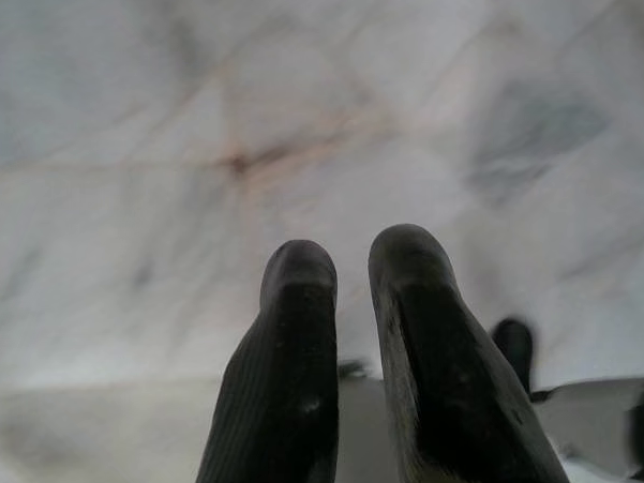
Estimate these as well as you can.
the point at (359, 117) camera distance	26 inches
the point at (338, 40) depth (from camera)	26 inches
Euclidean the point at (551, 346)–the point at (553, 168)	11 inches
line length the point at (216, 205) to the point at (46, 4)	23 inches
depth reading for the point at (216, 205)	25 inches
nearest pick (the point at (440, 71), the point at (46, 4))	the point at (440, 71)
